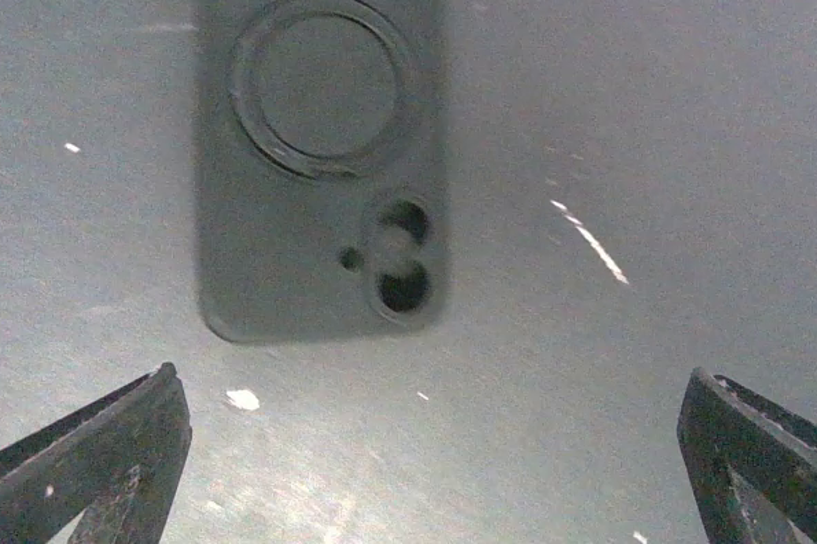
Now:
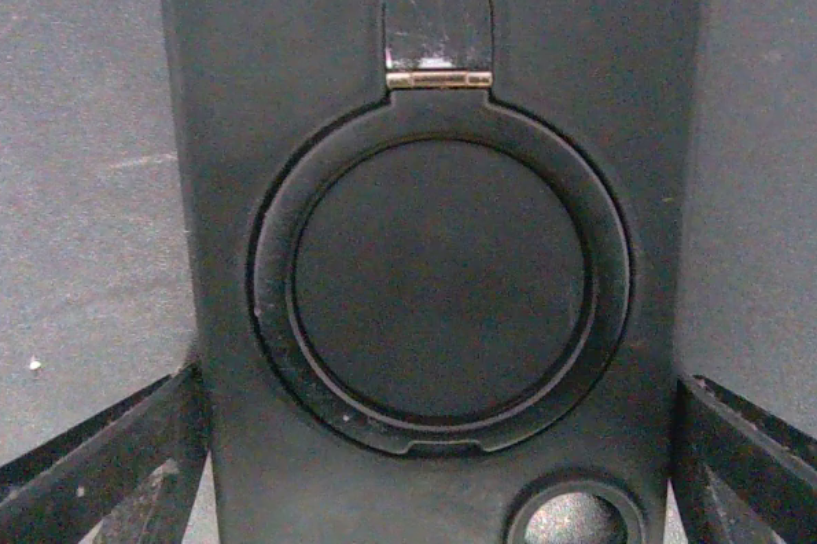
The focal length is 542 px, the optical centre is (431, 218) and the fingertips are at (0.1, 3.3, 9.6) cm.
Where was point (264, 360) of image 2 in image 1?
[234, 119]
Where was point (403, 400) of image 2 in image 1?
[309, 147]
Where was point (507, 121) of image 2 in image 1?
[361, 9]
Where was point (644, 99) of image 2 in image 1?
[421, 6]
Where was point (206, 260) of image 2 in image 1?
[208, 63]
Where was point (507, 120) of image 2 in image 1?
[361, 8]
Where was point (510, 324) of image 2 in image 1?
[363, 108]
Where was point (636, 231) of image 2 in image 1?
[421, 63]
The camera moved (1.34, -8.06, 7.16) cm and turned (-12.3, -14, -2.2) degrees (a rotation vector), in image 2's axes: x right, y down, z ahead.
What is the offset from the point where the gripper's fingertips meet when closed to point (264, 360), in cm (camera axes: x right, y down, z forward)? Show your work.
Same point in image 1: (234, 119)
Lens distortion: small
Without the rotation = (234, 119) rotated by (12.3, 14, 2.2) degrees = (373, -4)
Parallax in y = -4 - 360 = -364 px
Pixels from centre = -4 - 218 = -222 px
Depth = (focal length * move down - pixels from centre * move ahead) / parallax = (542 * (-8.06) - (-222) * 7.16) / (-364) = (-4368.52 - (-1589.52)) / (-364) = -2779 / (-364) = 7.6 cm
Right of the camera = (x - centre x) * depth / focal length = (264 - 431) * 7.6 / 542 = -2.3 cm
Down from the camera = (y - centre y) * depth / focal length = (360 - 218) * 7.6 / 542 = 2.0 cm
From the fingertips = (right, down, depth) - fingertips = (-2.3, 2.0, 7.6) - (0.1, 3.3, 9.6) = (-2.4, -1.3, -2.0) cm
Would the fingertips close on that exact spot? no
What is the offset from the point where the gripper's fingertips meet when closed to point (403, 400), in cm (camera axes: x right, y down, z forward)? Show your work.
Same point in image 1: (309, 147)
Lens distortion: small
Without the rotation = (309, 147) rotated by (12.3, 14, 2.2) degrees = (446, 24)
Parallax in y = 24 - 400 = -376 px
Pixels from centre = 24 - 218 = -194 px
Depth = (focal length * move down - pixels from centre * move ahead) / parallax = (542 * (-8.06) - (-194) * 7.16) / (-376) = (-4368.52 - (-1389.04)) / (-376) = -2979.48 / (-376) = 7.9 cm
Right of the camera = (x - centre x) * depth / focal length = (403 - 431) * 7.9 / 542 = -0.4 cm
Down from the camera = (y - centre y) * depth / focal length = (400 - 218) * 7.9 / 542 = 2.7 cm
From the fingertips = (right, down, depth) - fingertips = (-0.4, 2.7, 7.9) - (0.1, 3.3, 9.6) = (-0.5, -0.6, -1.7) cm
Would the fingertips close on that exact spot? maybe
